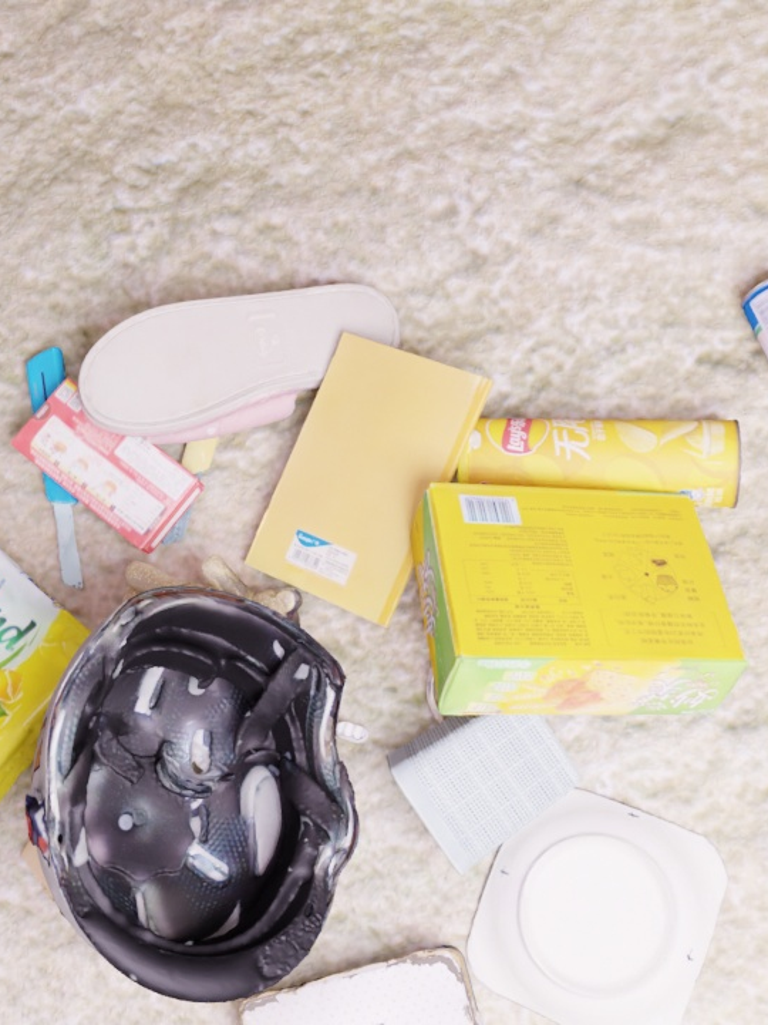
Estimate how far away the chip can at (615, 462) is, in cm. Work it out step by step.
Edges: (457, 462), (740, 465)
True size across the line of sight ≈ 22.0 cm
Size in pixels = √((740 − 457)² + (465 − 462)²) = 283 px
Focal length ≈ 1310 px
Depth = focal length × true size / size in pixels = 1310 × 22.0 / 283 = 101.8 cm
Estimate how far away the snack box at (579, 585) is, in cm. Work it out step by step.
Edges: (419, 598), (726, 598)
True size across the line of sight ≈ 21.8 cm
Size in pixels = 726 − 419 = 307 px
Depth = focal length × true size / size in pixels = 1310 × 21.8 / 307 = 93.0 cm
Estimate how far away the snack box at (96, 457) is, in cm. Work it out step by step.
Edges: (38, 409), (177, 522)
True size across the line of sight ≈ 14.8 cm
Size in pixels = √((177 − 38)² + (522 − 409)²) = 179 px
Depth = focal length × true size / size in pixels = 1310 × 14.8 / 179 = 108.3 cm
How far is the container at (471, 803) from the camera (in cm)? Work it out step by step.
Edges: (418, 817), (551, 729)
True size across the line of sight ≈ 11.6 cm
Size in pixels = √((551 − 418)² + (817 − 729)²) = 159 px
Depth = focal length × true size / size in pixels = 1310 × 11.6 / 159 = 95.6 cm
